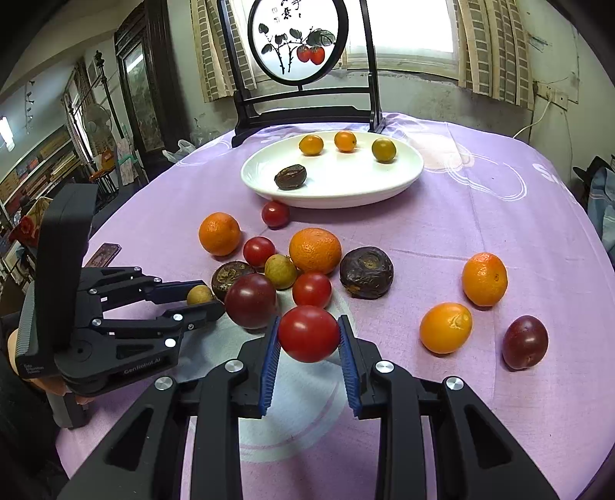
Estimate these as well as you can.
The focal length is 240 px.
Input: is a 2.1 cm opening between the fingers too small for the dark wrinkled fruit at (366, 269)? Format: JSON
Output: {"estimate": true}
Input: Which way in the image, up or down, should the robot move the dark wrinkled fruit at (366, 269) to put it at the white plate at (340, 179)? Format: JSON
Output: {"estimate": "up"}
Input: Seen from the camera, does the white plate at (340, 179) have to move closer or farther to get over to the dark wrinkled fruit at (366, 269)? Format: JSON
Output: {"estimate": "closer"}
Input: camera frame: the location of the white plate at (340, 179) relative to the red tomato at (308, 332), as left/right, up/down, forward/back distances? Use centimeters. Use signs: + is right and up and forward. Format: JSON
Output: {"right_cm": 4.4, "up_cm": 14.4, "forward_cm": 20.7}
